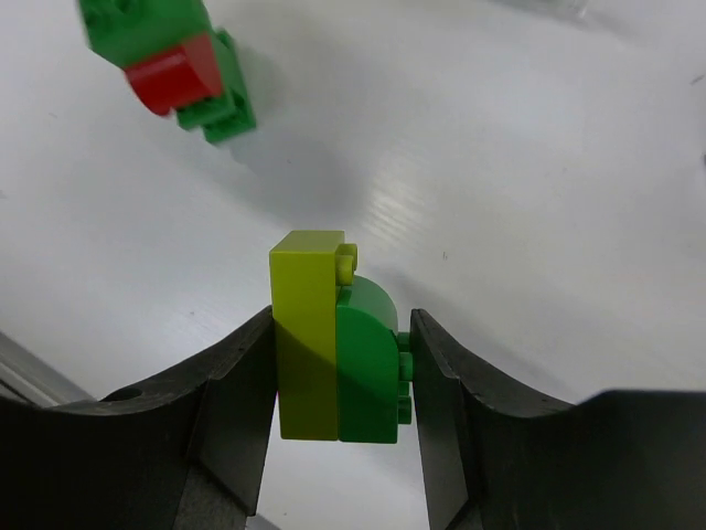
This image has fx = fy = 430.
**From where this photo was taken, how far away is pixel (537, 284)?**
240 mm

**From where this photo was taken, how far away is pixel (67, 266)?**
290 mm

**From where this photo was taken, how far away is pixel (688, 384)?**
227 mm

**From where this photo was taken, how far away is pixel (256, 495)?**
113 mm

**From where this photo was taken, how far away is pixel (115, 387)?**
284 mm

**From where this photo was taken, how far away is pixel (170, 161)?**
278 mm

